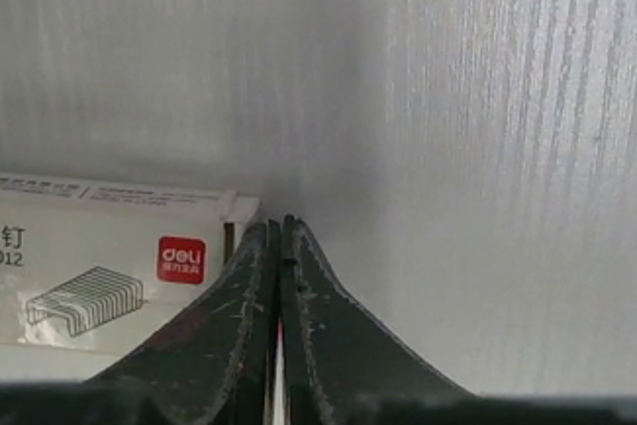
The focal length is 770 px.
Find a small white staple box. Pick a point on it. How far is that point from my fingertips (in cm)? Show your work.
Where the fingertips would meet: at (280, 238), depth ≈ 14.9 cm
Small white staple box: at (57, 263), depth ≈ 14.0 cm
Ahead = object depth − fingertip depth = 14.0 − 14.9 = -0.9 cm
Right of the fingertips ≈ -4.0 cm
Down from the fingertips ≈ 0.3 cm
Straight-line distance = √(ahead² + right² + down²) = √((-0.9)² + (-4.0)² + 0.3²) = 4.1 cm
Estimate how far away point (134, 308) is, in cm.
14.0
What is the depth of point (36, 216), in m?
0.138
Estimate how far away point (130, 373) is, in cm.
7.8
